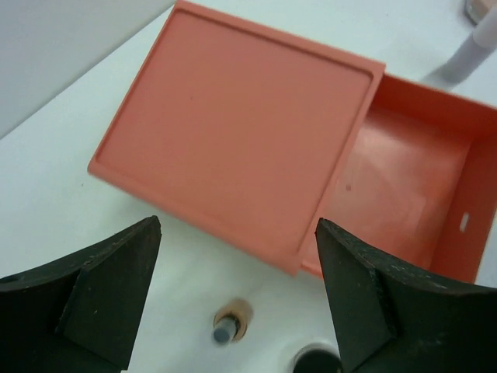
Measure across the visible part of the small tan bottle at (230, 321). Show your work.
Actual span ~ 3.7 cm
Opposite edges: (216, 314), (246, 329)
Span in pixels = sqrt((246 - 216)**2 + (329 - 314)**2) = 34 px
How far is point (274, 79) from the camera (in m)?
0.262
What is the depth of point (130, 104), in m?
0.277
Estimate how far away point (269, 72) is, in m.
0.264
